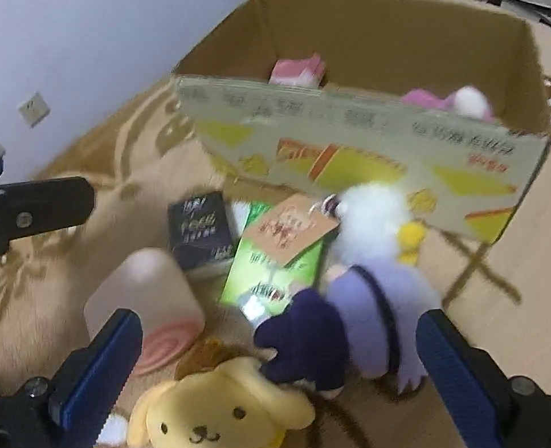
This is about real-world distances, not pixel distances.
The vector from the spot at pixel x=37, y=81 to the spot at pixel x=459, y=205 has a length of 1145 mm.
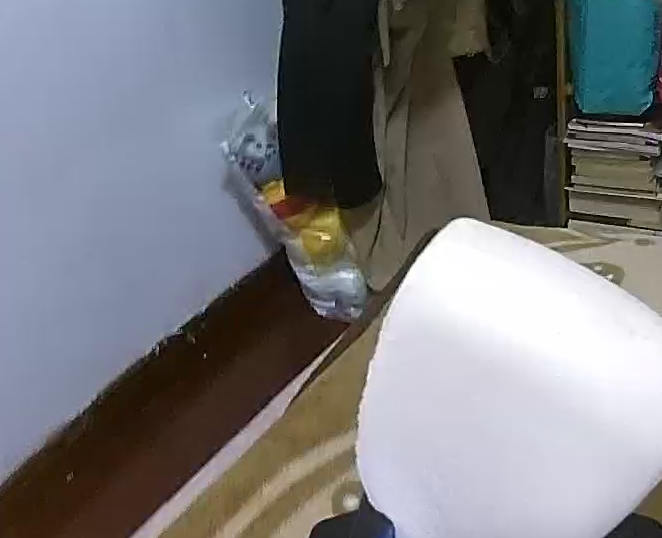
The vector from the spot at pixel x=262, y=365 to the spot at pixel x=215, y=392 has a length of 120 mm.
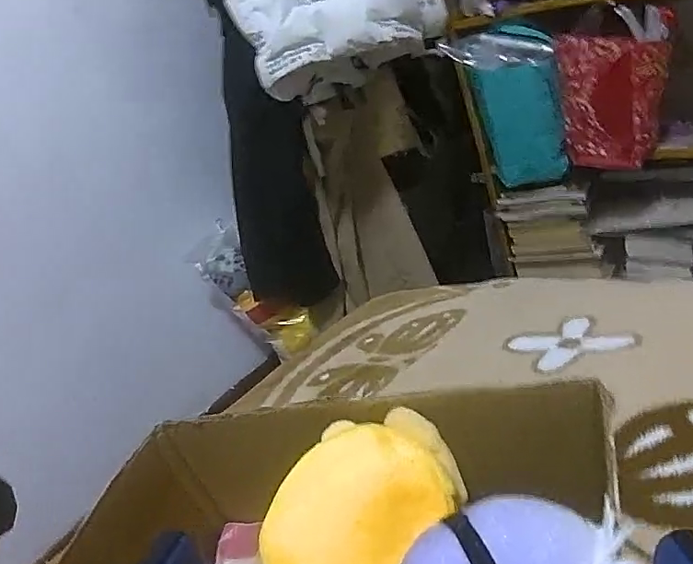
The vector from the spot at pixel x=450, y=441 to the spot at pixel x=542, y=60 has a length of 903 mm.
